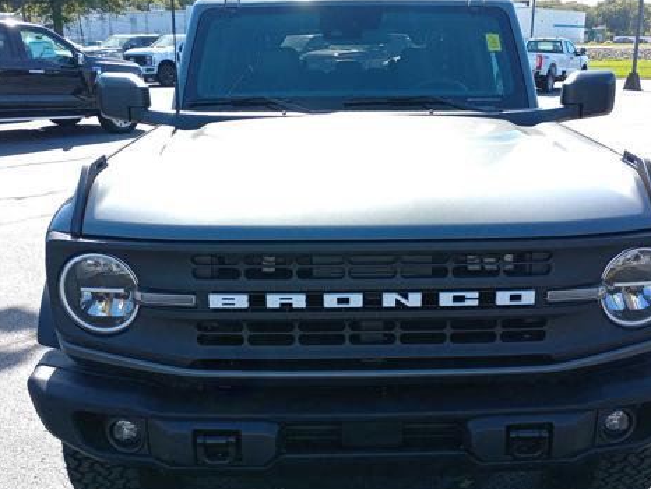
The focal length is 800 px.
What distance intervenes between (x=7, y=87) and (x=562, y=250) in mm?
12803

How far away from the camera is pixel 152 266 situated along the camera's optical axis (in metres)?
2.29

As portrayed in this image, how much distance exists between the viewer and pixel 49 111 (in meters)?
14.0

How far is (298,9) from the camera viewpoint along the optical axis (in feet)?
12.9

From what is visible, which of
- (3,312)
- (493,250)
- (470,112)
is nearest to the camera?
(493,250)

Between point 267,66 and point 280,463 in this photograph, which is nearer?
point 280,463

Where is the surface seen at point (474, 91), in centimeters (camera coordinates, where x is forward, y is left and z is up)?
(376, -70, 72)

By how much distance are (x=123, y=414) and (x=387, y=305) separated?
80 cm

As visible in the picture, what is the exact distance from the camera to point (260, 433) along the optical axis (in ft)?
7.25

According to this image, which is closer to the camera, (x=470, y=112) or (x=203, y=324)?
(x=203, y=324)

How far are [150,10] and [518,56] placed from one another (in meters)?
71.2

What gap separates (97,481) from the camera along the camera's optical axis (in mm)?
2772

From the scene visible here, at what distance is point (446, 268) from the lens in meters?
2.24

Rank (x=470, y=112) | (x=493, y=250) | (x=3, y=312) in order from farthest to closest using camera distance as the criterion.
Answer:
(x=3, y=312) → (x=470, y=112) → (x=493, y=250)

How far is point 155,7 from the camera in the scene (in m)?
75.8

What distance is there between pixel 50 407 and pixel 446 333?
116 cm

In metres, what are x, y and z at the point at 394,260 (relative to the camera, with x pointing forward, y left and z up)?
(2.23, -0.19, -0.04)

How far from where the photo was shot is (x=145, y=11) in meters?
65.7

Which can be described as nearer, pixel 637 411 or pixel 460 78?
pixel 637 411

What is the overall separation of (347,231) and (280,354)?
404 millimetres

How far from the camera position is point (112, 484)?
9.11 ft

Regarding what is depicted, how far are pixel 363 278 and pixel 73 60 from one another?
1310 centimetres

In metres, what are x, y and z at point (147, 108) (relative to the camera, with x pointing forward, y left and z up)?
(3.74, 0.82, 0.62)
